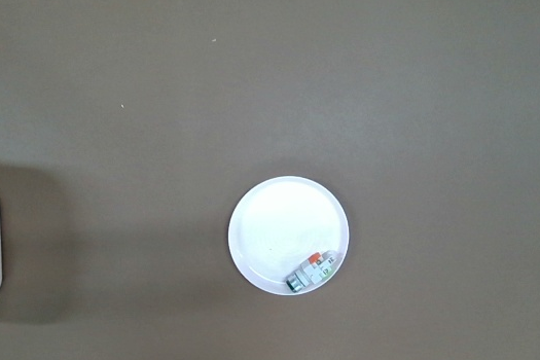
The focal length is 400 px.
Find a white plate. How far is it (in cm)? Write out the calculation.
Position in the image: (288, 219)
Edges: (228, 235), (348, 235)
Span in pixels = 348 - 228 = 120 px
True span: about 18.4 cm
Depth = focal length * true span / span in pixels = 400 * 18.4 / 120 = 61.3 cm
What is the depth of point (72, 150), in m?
0.610
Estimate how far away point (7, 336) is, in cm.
66.1
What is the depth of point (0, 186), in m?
0.621
